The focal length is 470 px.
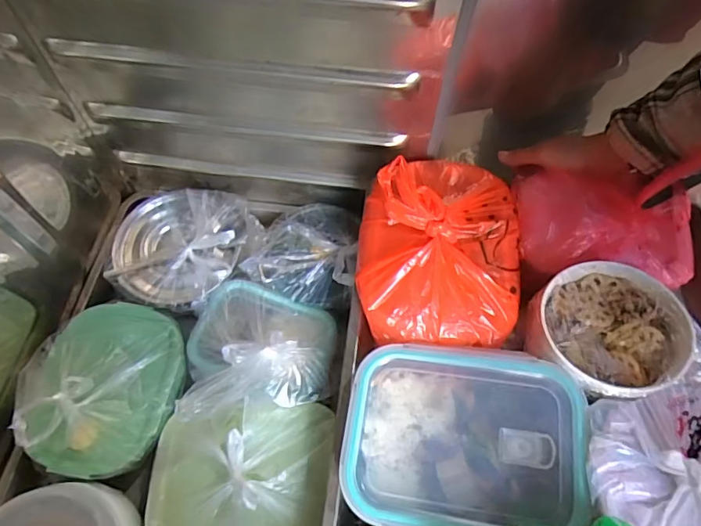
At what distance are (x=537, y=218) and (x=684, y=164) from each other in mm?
127

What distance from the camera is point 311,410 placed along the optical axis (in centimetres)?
51.1

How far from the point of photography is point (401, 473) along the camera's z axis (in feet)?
1.327

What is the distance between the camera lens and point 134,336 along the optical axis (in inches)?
21.53

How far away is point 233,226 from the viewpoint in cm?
58.9

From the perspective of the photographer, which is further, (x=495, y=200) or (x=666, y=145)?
(x=495, y=200)

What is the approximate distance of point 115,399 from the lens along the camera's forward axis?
50.5 centimetres

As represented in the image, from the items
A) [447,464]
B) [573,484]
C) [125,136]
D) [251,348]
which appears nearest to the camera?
[573,484]

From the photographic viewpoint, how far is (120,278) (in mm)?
571

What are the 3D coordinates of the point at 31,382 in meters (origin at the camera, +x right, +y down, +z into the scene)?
(-0.341, 0.128, 0.508)

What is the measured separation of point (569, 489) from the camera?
366mm

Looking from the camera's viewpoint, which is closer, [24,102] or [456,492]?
[456,492]

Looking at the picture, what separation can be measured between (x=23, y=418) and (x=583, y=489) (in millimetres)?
514

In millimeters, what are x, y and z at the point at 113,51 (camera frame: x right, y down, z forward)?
(-238, -212, 477)

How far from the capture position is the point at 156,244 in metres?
0.601

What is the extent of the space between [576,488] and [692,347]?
15.4 centimetres

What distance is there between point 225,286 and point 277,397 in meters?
0.170

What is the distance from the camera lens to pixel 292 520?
458mm

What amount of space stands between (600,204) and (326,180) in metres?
0.312

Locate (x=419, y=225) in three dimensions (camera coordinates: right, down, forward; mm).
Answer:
(66, -36, 452)

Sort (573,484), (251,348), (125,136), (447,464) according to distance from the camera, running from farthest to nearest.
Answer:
1. (125,136)
2. (251,348)
3. (447,464)
4. (573,484)

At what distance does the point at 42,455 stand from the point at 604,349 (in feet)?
1.813
